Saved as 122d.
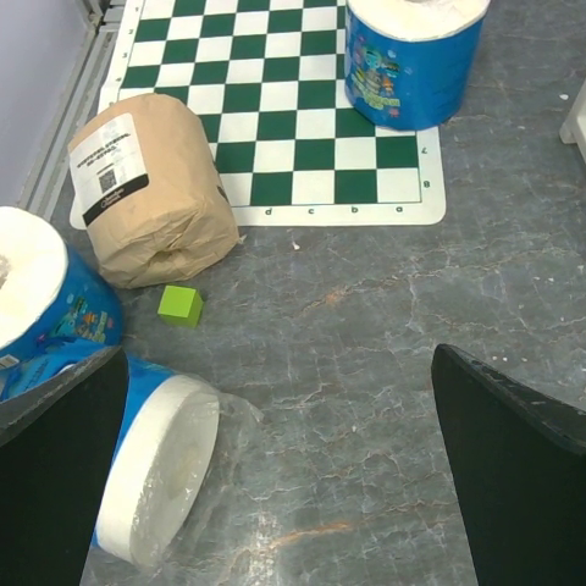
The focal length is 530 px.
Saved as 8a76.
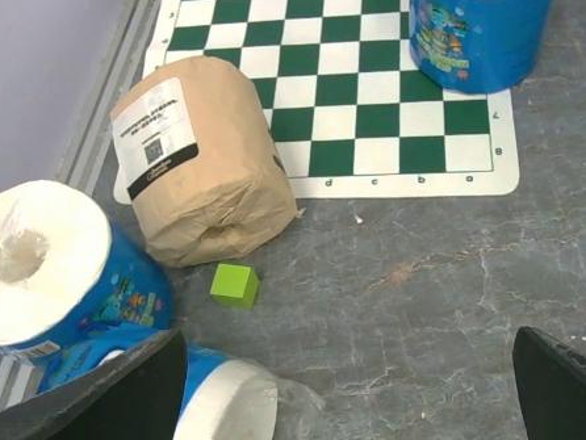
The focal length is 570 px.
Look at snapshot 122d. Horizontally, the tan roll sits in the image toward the left.
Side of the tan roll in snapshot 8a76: left.
